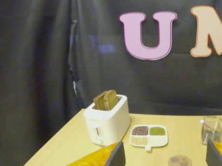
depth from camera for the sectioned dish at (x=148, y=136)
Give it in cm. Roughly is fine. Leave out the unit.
60
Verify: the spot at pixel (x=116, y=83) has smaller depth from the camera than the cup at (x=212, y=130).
no
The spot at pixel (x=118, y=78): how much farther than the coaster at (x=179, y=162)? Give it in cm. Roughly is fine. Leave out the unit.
46
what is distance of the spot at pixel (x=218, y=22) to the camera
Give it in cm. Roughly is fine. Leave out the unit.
61
